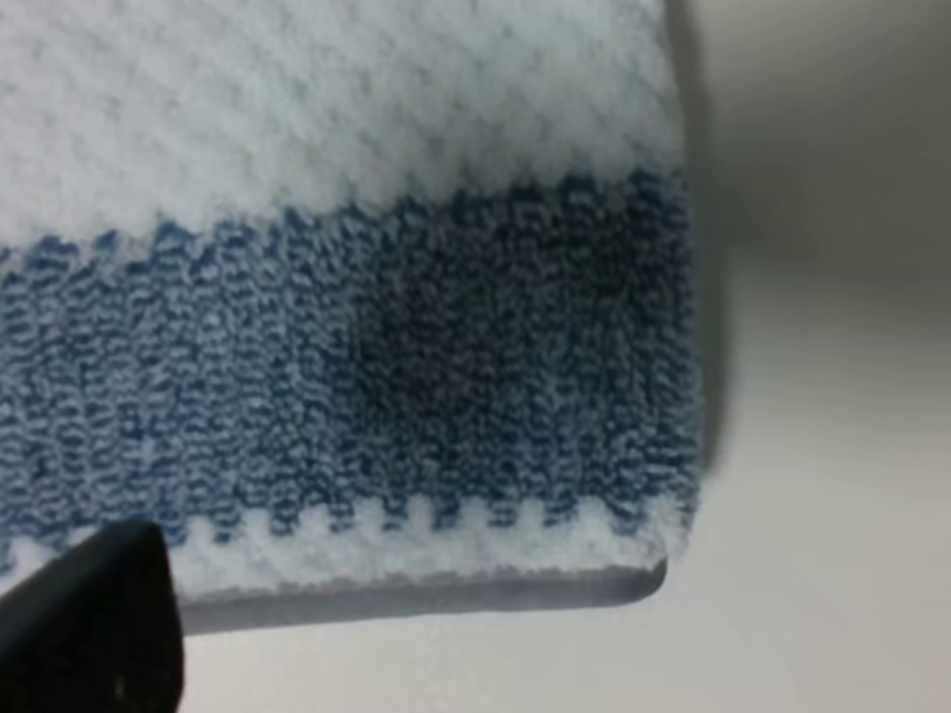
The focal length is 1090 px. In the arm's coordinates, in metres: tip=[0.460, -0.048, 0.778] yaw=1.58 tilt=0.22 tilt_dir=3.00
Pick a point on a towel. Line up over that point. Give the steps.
Towel: pixel (415, 405)
Spot straight below the gripper: (602, 498)
Error right in the picture ≈ -0.026 m
Error up in the picture ≈ 0.012 m
Picture right, in the arm's axes = (cos(yaw), sin(yaw)) = (cos(1.58), sin(1.58)) = (-0.009, 1.000)
Picture up, in the arm's axes = (-sin(yaw), cos(yaw)) = (-1.000, -0.009)
Move = error right × picture right + error up × picture up = -0.026 × (-0.009, 1.000) + 0.012 × (-1.000, -0.009) = (-0.012, -0.026) m
Target = tip + move = (0.460, -0.048) + (-0.012, -0.026) = (0.448, -0.074) m
Distance to move = √((-0.012)² + (-0.026)²) = 0.029 m
Lined up before the move (within 0.02 m)? 0.029 ≥ 0.02, so no
